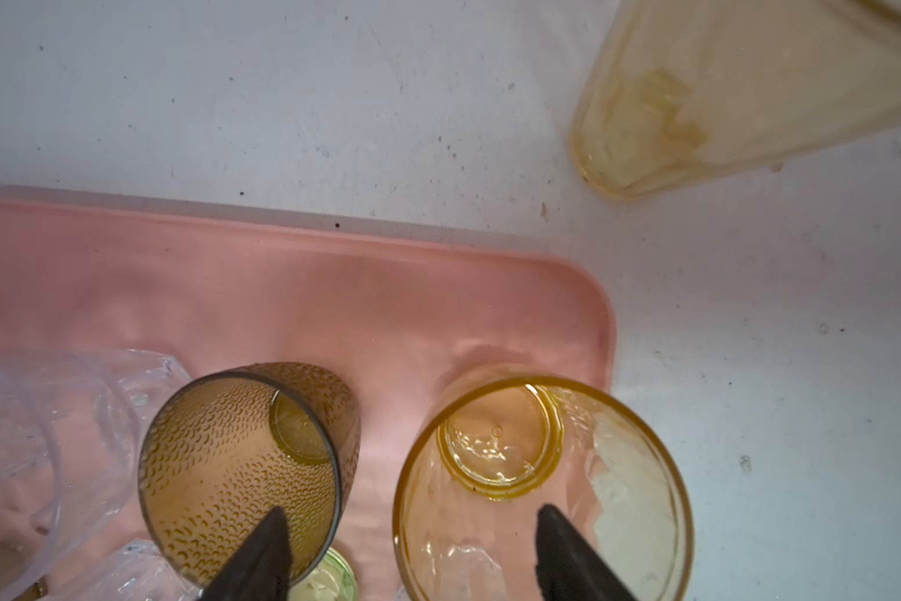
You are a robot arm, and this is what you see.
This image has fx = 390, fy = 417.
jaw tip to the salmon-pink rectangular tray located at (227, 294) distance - 16.6 cm
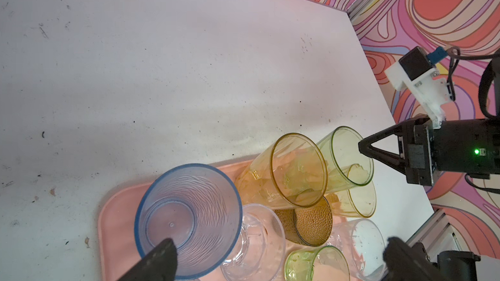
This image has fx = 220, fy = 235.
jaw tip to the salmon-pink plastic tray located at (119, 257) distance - 25.4 cm
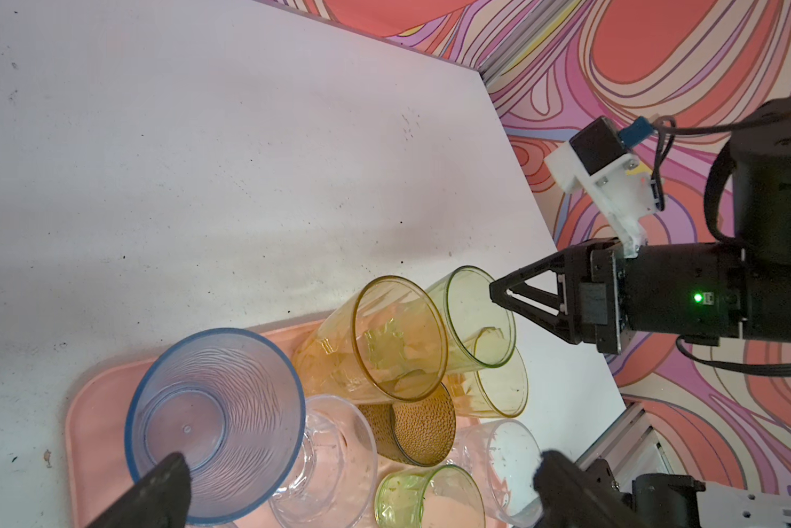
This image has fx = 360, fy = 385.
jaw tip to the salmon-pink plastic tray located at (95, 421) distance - 25.5 cm
